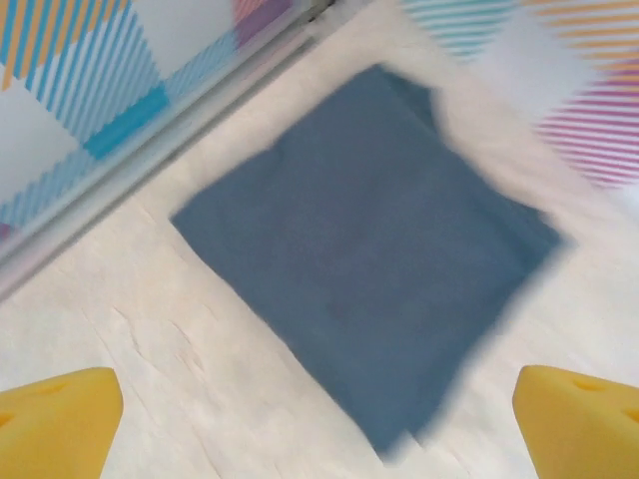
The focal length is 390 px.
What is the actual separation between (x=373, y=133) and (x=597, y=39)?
0.560 feet

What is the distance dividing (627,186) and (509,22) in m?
0.178

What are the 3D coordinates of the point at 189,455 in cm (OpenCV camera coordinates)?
(-8.6, 14.9, 26.9)

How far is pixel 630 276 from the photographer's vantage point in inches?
13.66

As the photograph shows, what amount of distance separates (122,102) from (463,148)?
29.6 cm

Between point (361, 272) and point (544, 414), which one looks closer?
point (544, 414)

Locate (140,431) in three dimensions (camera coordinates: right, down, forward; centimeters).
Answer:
(-12.0, 13.2, 26.8)

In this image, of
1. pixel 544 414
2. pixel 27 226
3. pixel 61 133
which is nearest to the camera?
pixel 544 414

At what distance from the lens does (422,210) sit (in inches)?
11.90

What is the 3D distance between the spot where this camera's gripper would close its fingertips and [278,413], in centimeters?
21.2

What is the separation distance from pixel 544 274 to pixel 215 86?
1.113ft

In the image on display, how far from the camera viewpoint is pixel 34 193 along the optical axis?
0.315 meters

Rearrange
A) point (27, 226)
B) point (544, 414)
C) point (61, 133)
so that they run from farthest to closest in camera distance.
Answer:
1. point (27, 226)
2. point (61, 133)
3. point (544, 414)

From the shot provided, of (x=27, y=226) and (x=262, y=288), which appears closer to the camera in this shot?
(x=262, y=288)

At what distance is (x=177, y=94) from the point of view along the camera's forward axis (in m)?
0.368

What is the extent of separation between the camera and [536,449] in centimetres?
8.5

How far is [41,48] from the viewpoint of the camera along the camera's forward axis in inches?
9.08

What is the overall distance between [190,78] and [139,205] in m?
0.142

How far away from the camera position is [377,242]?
28.9cm

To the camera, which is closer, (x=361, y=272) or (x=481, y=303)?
(x=361, y=272)

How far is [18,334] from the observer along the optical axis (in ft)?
0.889

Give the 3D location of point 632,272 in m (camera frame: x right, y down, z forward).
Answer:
(0.286, 0.029, 0.348)

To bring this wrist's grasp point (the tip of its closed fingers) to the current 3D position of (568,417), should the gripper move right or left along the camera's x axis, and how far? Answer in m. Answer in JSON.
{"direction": "right", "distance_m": 0.049}

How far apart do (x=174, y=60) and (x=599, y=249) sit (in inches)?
16.13

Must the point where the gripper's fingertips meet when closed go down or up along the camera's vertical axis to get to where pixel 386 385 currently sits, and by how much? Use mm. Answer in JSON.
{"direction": "down", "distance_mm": 64}

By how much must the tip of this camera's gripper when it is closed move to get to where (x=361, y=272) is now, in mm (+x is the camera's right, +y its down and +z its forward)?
(34, -12, 189)

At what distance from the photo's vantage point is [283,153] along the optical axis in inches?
11.86
